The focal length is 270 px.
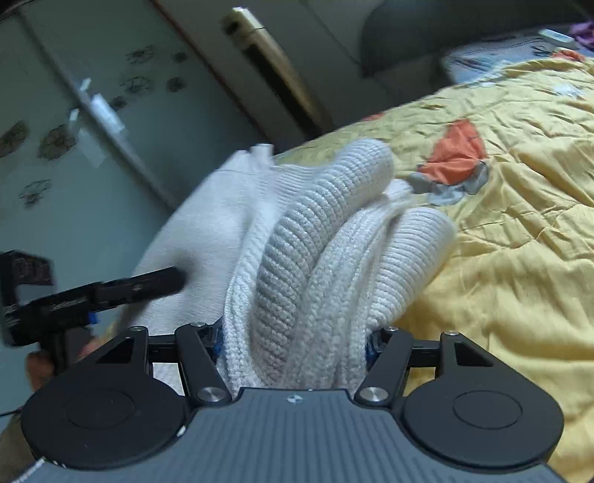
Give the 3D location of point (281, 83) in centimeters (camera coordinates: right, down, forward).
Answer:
(-3.9, -61.0, 89.8)

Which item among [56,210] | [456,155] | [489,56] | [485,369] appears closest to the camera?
[485,369]

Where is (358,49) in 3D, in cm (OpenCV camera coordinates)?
(31.4, -94.0, 103.3)

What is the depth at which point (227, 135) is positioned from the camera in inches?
56.62

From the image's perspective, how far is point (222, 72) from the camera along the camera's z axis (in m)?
1.398

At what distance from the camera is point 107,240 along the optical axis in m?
0.913

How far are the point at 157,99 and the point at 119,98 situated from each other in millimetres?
209

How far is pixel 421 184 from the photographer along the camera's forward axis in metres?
0.285

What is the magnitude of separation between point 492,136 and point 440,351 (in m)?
0.341

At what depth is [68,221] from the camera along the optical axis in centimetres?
79.1

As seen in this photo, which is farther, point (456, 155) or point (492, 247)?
point (456, 155)

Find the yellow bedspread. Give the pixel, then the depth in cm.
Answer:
[501,222], 18.9 cm

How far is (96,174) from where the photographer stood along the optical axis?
89.1 centimetres

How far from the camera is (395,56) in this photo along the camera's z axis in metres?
0.998

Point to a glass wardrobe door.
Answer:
(74,130)

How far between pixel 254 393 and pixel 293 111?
1.072 meters

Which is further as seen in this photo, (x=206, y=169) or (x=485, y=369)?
(x=206, y=169)

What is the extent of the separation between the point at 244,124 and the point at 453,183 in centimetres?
154.3

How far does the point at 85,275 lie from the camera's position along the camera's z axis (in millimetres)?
822
